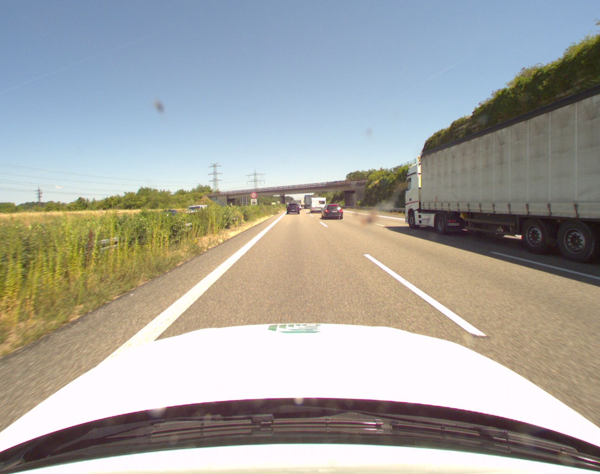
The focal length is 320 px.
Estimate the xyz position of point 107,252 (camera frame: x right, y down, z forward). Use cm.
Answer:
(-408, 31, 680)

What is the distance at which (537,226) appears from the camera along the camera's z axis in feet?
30.9

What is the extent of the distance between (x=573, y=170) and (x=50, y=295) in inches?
433

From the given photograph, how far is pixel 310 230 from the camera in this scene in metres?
18.8

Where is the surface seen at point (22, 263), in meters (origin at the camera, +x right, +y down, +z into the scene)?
(-4.36, 0.40, 5.03)

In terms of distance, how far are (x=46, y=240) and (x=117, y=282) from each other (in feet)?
4.61

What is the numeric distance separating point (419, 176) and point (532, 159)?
27.4 feet

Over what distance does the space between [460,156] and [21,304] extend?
14.1 metres

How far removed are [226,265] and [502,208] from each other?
29.1ft

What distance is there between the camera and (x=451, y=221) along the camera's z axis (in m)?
14.4

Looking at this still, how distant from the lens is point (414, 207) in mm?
18391

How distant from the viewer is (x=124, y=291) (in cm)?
575

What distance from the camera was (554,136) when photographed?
27.3 ft

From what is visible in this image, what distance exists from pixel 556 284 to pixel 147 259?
341 inches

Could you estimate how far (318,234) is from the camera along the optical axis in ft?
53.5

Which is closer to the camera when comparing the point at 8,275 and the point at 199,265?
the point at 8,275

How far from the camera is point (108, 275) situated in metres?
6.02

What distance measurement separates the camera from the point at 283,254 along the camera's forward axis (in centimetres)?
994

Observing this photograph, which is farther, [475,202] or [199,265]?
[475,202]

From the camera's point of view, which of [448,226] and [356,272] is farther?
[448,226]

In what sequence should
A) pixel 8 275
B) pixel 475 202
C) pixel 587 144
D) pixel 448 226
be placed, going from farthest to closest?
pixel 448 226, pixel 475 202, pixel 587 144, pixel 8 275

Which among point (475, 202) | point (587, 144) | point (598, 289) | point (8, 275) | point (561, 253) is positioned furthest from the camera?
point (475, 202)

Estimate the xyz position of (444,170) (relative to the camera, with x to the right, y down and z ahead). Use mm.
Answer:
(6442, -2968, 14455)
